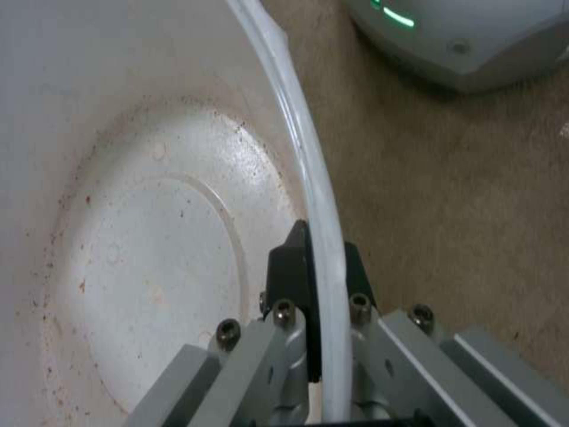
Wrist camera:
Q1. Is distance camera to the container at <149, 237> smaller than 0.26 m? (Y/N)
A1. Y

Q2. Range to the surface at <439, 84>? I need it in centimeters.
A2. 58.6 cm

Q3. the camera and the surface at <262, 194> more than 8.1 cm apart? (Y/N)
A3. Y

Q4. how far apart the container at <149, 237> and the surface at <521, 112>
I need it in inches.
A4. 26.8 in

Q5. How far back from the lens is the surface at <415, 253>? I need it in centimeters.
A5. 62.1 cm

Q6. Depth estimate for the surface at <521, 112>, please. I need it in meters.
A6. 0.559 m

